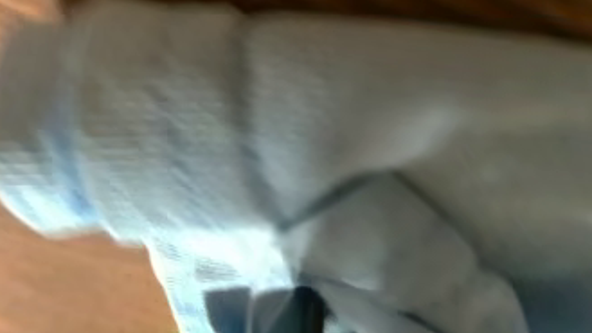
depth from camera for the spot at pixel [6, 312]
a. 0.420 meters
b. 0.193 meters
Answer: b. 0.193 meters
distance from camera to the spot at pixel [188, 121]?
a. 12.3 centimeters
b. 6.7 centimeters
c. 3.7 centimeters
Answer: b. 6.7 centimeters
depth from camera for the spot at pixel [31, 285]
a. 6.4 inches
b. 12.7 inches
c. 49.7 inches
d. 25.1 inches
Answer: a. 6.4 inches
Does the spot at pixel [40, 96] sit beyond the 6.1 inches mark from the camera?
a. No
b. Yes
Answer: a. No
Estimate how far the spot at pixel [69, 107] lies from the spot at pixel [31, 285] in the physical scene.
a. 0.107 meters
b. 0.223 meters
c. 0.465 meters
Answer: a. 0.107 meters
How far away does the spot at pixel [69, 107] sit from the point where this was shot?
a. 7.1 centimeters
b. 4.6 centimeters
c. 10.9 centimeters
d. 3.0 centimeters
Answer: a. 7.1 centimeters
